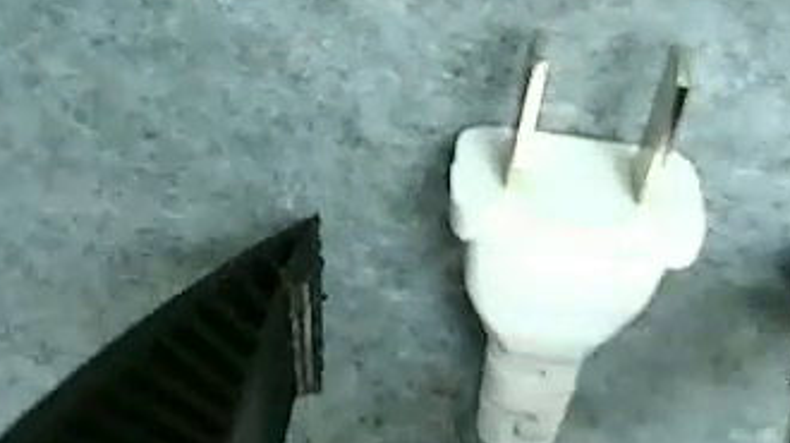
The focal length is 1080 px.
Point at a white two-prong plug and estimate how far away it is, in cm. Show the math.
Pixel: (570, 223)
Opposite edges: (466, 260), (702, 233)
Apparent size = sqrt((702 - 466)^2 + (260 - 233)^2) = 238 px
Physical size: about 2.3 cm
Distance = focal length * physical size / apparent size = 1080 * 2.3 / 238 = 10.4 cm
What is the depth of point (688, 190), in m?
0.104
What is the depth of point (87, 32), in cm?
10.5
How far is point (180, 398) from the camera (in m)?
0.099
